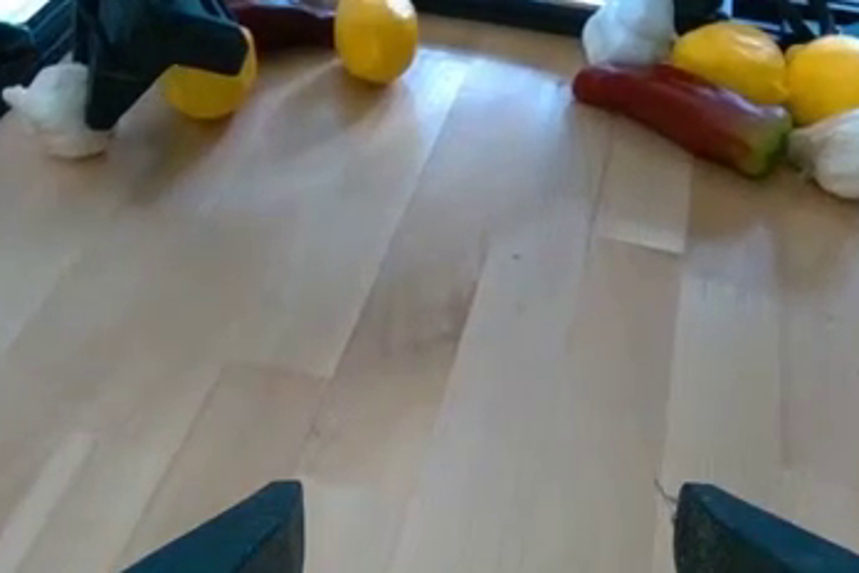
Moving a pointer leftward across the image, is the yellow lemon at (376, 13) reached after the garlic bulb at (847, 149)?
yes
Which way should a wrist camera swing, right or left, to re-center its view from the yellow lemon at (376, 13) to the garlic bulb at (847, 149)?
right
If you pan a magnifier upward starting at the photo's bottom edge, which of the yellow lemon at (376, 13) or the garlic bulb at (847, 149) does it pass over first?
the garlic bulb
If the image is covered over from the top downward, is the garlic bulb at (847, 149) hidden before the yellow lemon at (376, 13)?
no
